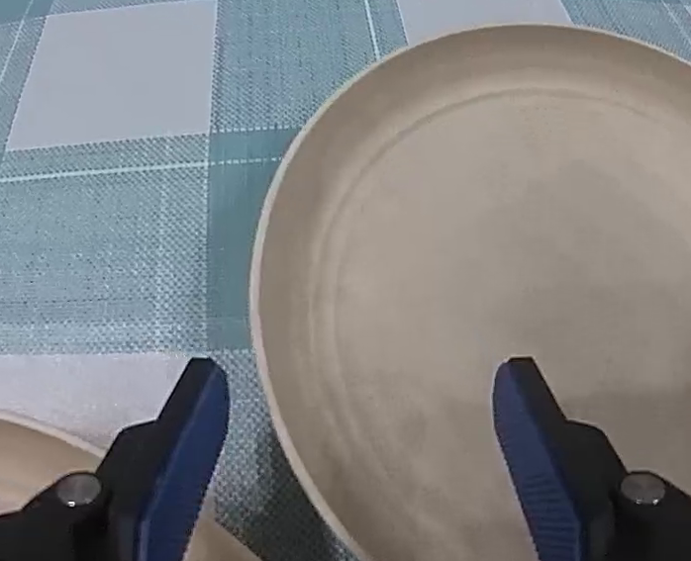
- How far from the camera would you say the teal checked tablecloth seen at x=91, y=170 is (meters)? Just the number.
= 0.187
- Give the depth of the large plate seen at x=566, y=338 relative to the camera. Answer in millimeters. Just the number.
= 165
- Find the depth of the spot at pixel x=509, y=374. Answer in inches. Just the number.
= 4.4
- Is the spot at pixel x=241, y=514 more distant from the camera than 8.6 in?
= No
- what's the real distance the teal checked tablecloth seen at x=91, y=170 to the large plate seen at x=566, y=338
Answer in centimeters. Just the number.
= 15.8
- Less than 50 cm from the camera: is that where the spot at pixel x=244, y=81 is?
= Yes
